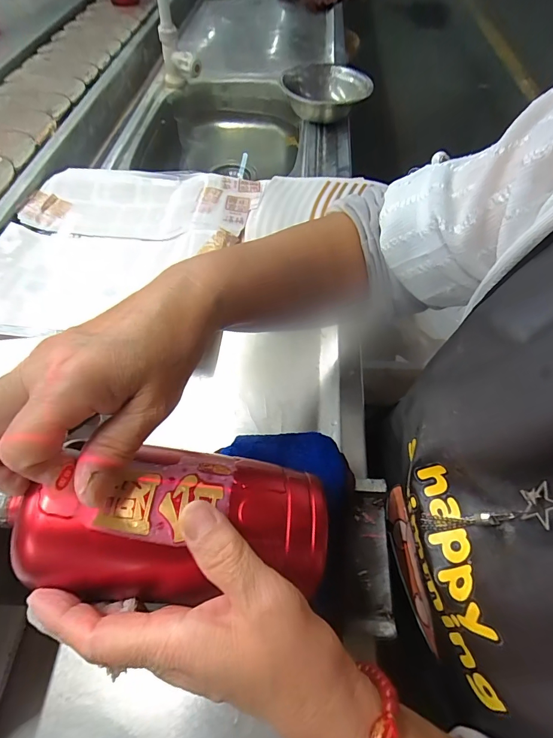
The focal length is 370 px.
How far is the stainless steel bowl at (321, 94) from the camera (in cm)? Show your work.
Edges: (281, 87), (374, 87)
True size ≈ 16.9 cm
Size in pixels = 374 − 281 = 93 px
Depth = focal length × true size / size in pixels = 370 × 16.9 / 93 = 67.2 cm
